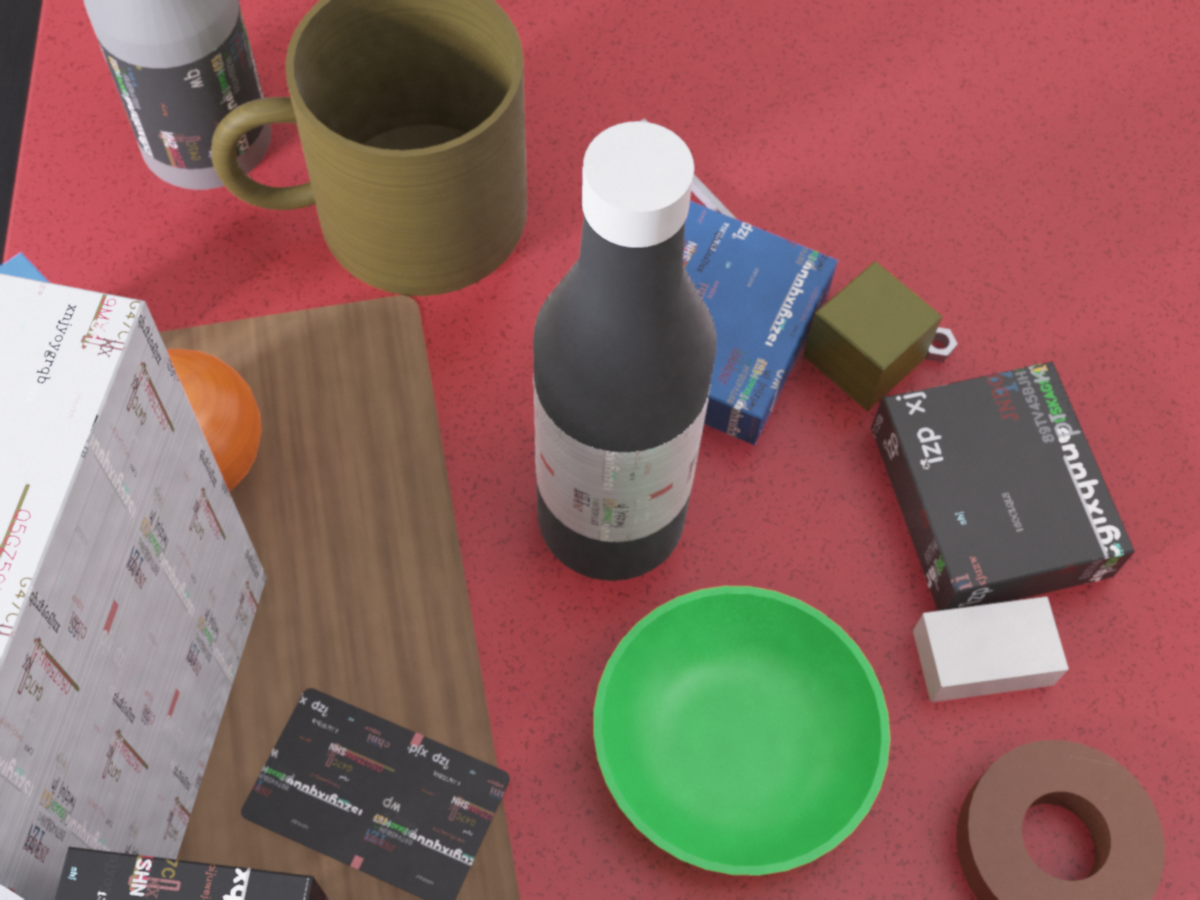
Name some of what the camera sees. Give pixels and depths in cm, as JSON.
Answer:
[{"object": "nut", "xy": [947, 341], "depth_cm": 67.2}, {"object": "bottle", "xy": [623, 365], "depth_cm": 48.4}]

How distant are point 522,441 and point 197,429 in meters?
0.178

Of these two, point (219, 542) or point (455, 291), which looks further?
point (455, 291)

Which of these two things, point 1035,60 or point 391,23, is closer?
point 391,23

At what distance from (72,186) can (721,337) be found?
29.8 centimetres

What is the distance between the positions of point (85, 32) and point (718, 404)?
13.98 inches

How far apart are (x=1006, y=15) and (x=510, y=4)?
23.9cm

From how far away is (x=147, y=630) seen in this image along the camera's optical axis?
1.606 ft

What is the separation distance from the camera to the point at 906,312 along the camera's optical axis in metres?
0.639

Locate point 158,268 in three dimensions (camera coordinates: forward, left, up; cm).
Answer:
(68.2, 19.1, 7.9)

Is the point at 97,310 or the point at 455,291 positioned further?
the point at 455,291

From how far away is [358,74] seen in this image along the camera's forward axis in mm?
671

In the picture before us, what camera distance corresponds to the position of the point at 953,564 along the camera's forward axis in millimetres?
600

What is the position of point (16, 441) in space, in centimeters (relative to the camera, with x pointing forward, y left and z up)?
(41.4, 15.3, 0.2)

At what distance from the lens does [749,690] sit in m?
0.600

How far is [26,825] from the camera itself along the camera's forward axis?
0.423 metres

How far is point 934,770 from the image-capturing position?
1.944ft

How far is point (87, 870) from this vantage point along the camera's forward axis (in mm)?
405
